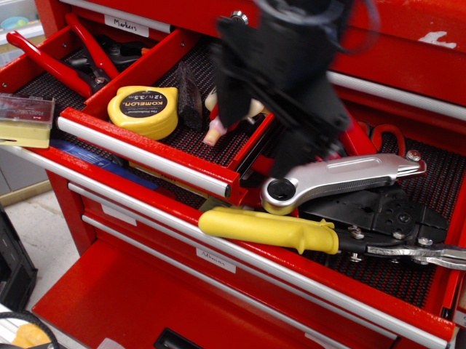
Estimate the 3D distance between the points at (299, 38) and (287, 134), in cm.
5.5
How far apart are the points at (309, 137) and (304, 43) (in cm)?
5.0
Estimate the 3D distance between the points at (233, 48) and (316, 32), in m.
0.06
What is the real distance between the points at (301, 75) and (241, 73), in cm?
4.4
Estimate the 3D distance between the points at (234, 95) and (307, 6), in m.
0.10
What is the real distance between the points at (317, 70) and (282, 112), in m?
0.03
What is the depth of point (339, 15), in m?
0.21
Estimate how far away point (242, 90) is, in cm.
28.3
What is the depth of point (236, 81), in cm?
27.0
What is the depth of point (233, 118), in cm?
30.2
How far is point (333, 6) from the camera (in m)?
0.20
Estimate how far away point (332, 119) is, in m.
0.22
